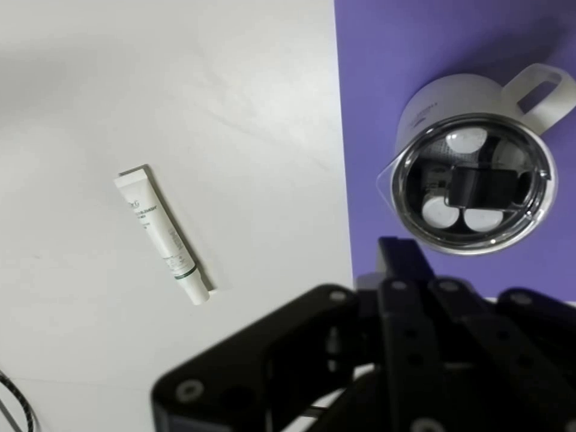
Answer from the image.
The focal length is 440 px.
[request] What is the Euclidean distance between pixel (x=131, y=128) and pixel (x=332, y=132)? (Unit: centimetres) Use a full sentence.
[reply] The vector from pixel (x=131, y=128) to pixel (x=332, y=132) has a length of 17.2 cm.
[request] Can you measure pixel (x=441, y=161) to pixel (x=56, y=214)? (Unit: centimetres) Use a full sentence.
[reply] Pixel (x=441, y=161) and pixel (x=56, y=214) are 38.2 cm apart.
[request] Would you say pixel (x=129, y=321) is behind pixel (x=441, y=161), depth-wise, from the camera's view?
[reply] Yes
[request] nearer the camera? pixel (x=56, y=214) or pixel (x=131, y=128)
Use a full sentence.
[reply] From the camera's viewpoint, the closer of pixel (x=56, y=214) and pixel (x=131, y=128) is pixel (x=131, y=128).
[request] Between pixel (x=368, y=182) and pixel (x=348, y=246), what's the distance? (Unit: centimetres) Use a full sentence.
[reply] The real-world distance between pixel (x=368, y=182) and pixel (x=348, y=246) is approximately 6.7 cm.
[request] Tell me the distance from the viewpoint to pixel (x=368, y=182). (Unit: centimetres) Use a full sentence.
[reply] From the viewpoint of this photo, pixel (x=368, y=182) is 35.1 cm away.
